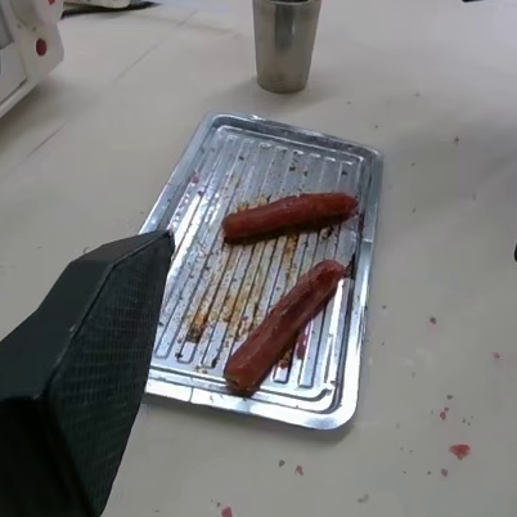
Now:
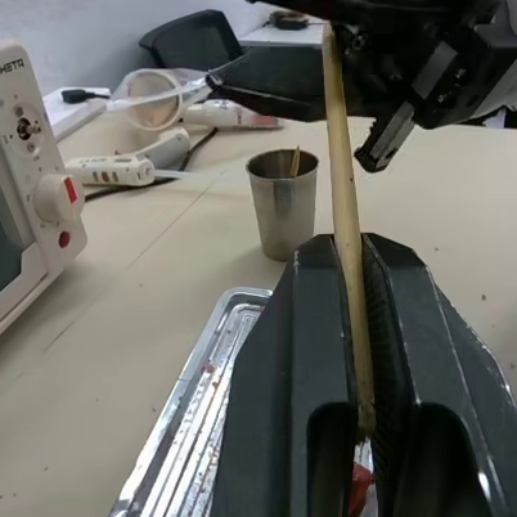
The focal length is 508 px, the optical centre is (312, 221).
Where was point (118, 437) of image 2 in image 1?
[110, 231]
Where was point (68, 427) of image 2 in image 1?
[60, 221]
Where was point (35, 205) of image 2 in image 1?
[10, 1]
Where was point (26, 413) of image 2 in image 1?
[16, 207]
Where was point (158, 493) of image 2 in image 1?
hidden
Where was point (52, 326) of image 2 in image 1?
[32, 134]
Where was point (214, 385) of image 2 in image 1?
[199, 193]
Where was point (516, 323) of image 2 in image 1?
[483, 163]
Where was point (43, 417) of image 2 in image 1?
[33, 212]
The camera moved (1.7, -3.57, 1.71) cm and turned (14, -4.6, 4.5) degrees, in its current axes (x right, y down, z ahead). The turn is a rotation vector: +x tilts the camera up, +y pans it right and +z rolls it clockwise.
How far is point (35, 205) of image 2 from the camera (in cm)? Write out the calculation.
In image 1: (10, 1)
Lens distortion: too large to triangulate
Estimated depth ≈ 37.2 cm
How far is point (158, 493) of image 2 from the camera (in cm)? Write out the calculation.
In image 1: hidden, so can't triangulate
Estimated depth ≈ 26.3 cm
